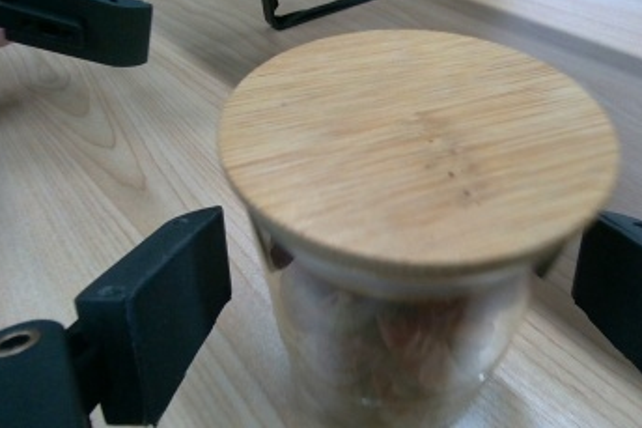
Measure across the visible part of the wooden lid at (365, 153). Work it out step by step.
True span ≈ 6.2 cm
Edge pixels: (221, 153), (616, 153)
Span in pixels = 616 - 221 = 395 px
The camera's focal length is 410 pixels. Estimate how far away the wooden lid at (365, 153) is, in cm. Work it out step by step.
Depth = focal length * true span / span in pixels = 410 * 6.2 / 395 = 6.4 cm
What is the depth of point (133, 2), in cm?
12.9
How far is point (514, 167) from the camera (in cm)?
6.1
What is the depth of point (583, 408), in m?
0.117
